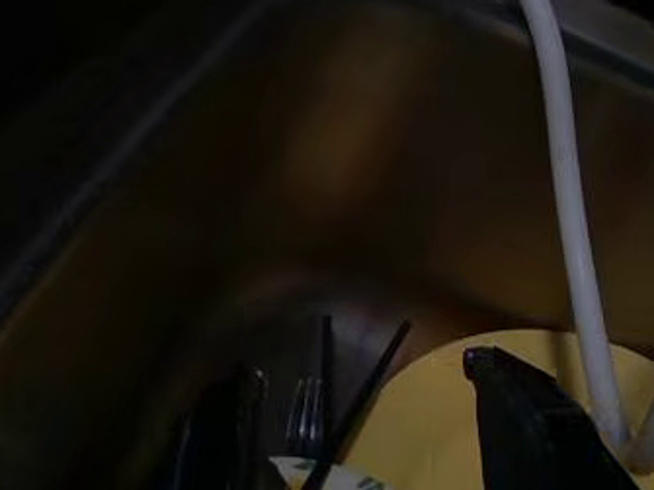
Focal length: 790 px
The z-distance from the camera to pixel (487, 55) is 32.9 centimetres.
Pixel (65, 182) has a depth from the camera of 18.0 centimetres.
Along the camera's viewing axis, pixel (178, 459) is 8.4 centimetres out.
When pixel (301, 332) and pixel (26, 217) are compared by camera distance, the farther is pixel (301, 332).
